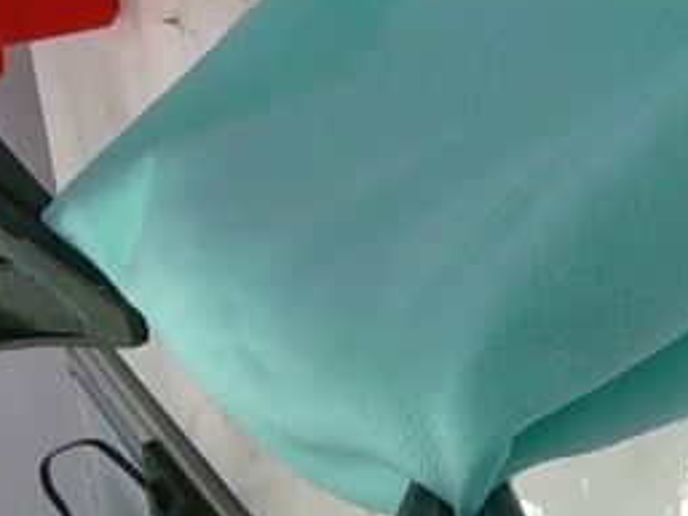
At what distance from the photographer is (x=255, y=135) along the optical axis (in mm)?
232

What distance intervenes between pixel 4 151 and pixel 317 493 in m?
0.284

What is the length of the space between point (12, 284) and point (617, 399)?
184 mm

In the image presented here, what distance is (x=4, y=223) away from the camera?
27.1 cm

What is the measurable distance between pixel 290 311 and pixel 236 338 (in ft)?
0.052

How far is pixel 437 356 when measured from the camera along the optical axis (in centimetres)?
13.7

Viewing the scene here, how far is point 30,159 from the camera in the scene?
86.1cm

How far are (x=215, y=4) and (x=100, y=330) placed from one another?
0.765 feet

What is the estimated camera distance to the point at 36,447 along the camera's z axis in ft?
3.193

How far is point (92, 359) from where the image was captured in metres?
0.869

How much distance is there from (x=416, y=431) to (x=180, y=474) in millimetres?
595

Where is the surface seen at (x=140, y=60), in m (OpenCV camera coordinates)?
(-0.104, -0.103, 0.579)

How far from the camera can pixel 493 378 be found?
13.2 centimetres

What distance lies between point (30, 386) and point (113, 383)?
160 mm

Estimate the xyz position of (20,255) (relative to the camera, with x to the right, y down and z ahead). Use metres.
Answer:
(-0.080, 0.000, 0.274)

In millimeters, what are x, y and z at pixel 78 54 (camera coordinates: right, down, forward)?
(-159, -122, 677)

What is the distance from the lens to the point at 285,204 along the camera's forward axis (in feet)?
0.662

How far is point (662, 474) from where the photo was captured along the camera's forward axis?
0.921 feet
